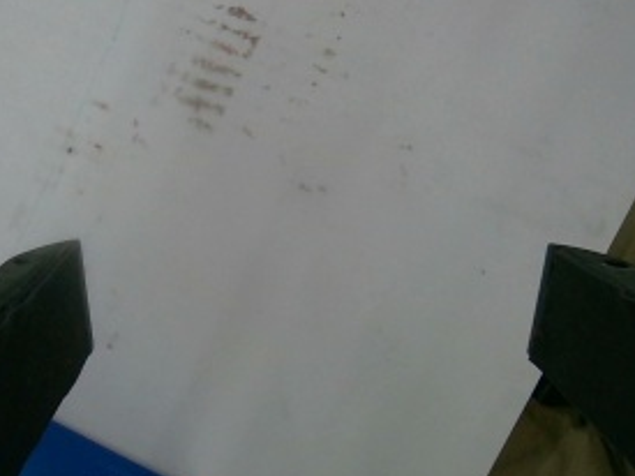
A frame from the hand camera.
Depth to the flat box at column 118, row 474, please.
Estimated at 262 mm.
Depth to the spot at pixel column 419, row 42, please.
Estimated at 281 mm.
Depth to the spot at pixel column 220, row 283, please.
Estimated at 279 mm.
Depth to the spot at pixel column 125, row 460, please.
Estimated at 276 mm.
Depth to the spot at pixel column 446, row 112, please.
Estimated at 283 mm.
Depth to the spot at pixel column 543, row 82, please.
Estimated at 285 mm.
